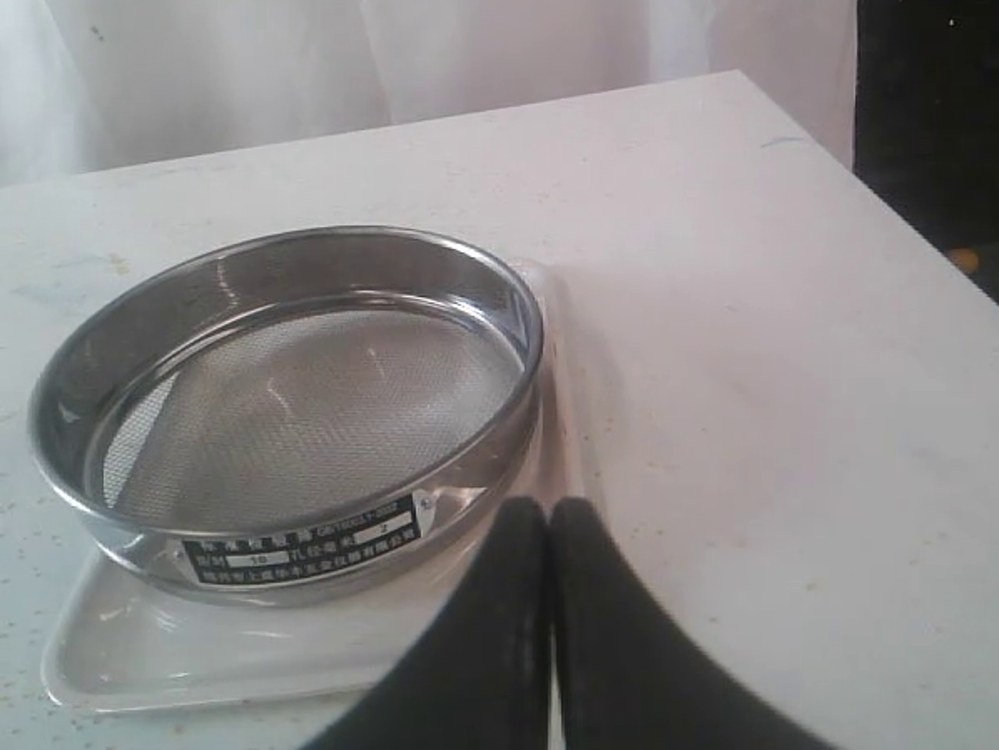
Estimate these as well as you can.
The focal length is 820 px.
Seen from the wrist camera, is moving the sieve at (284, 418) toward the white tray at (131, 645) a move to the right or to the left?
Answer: Left.
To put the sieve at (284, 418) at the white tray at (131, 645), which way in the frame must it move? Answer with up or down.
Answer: Down.
